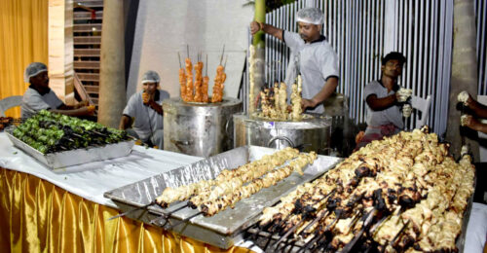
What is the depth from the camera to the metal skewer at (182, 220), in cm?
163.4
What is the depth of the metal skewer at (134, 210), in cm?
174.7
